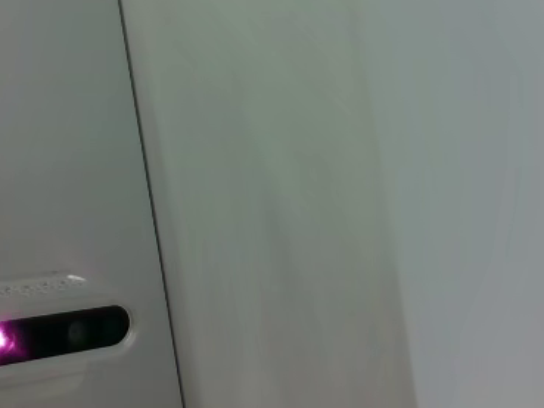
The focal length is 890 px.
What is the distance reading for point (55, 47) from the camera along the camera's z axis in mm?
2180

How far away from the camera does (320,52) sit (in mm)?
1262

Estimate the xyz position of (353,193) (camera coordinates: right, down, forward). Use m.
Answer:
(0.112, -0.014, 1.234)

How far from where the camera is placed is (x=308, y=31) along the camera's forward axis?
4.224ft

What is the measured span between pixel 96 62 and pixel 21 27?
195 millimetres

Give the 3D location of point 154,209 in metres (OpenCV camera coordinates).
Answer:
(-0.300, 0.015, 2.278)

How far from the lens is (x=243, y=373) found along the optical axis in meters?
1.812

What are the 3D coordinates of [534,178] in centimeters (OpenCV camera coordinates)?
(18.1, -1.7, 61.6)

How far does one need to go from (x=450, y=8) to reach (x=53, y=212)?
5.579 feet

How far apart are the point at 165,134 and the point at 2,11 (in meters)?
0.505

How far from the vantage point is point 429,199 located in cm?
75.0

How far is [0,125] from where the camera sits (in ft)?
7.061

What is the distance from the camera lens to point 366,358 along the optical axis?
127.3 centimetres

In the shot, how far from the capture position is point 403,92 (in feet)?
2.462

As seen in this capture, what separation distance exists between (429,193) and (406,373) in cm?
47.3

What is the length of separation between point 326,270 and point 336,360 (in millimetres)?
137

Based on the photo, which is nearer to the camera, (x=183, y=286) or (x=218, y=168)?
(x=218, y=168)

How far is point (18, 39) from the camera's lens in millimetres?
2149

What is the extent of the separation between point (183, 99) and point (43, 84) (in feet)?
1.529

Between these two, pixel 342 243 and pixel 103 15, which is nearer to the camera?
pixel 342 243

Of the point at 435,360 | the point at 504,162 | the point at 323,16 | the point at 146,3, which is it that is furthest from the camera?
the point at 146,3

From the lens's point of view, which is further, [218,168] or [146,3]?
[146,3]

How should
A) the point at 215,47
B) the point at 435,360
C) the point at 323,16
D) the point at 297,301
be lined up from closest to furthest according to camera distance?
the point at 435,360
the point at 323,16
the point at 297,301
the point at 215,47
